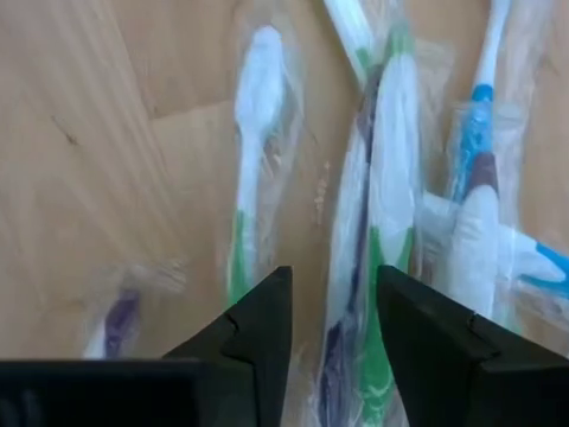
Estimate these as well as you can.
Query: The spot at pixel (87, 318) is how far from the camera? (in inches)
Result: 4.5
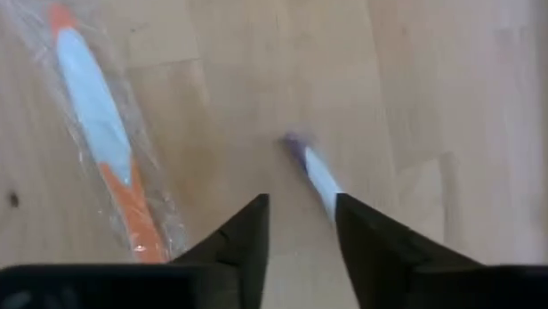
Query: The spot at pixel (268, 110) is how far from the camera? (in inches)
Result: 5.5
